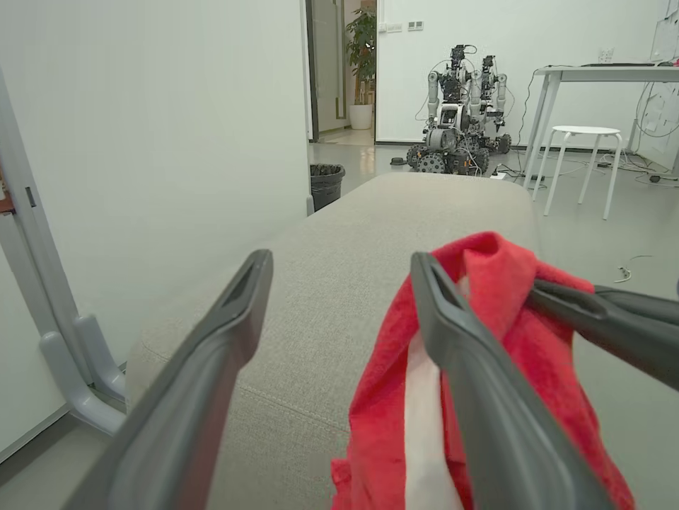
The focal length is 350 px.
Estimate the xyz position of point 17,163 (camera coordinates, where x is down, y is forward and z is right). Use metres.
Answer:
(-0.150, 0.536, -0.532)

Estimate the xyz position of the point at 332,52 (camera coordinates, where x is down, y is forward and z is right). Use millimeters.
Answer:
(-2520, 4232, -87)

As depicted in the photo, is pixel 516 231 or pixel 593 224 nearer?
pixel 516 231

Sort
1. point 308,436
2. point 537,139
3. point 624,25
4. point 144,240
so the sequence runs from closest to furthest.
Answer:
point 308,436 → point 144,240 → point 537,139 → point 624,25

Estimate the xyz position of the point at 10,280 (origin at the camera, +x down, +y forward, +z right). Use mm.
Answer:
(43, 554, -554)

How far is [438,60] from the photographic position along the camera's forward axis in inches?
136.51

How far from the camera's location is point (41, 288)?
0.600 m

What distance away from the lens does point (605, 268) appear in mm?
1319

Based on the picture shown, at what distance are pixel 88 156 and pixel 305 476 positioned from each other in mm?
670

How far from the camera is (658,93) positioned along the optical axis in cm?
243.7

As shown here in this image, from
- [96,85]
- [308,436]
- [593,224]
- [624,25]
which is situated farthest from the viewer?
[624,25]

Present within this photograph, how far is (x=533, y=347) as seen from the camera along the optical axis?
0.121 m

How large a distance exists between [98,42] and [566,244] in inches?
68.93

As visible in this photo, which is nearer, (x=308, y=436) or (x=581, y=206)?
(x=308, y=436)

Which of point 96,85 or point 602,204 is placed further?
point 602,204

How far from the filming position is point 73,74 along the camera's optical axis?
584 mm

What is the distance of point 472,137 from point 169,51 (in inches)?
97.52

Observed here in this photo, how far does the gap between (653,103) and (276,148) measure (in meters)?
2.976

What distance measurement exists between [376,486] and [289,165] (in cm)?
124.7

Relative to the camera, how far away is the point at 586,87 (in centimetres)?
287.6

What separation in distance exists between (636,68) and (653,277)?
1396 millimetres

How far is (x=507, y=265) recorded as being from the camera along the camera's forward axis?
12.5 cm

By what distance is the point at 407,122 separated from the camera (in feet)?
12.722
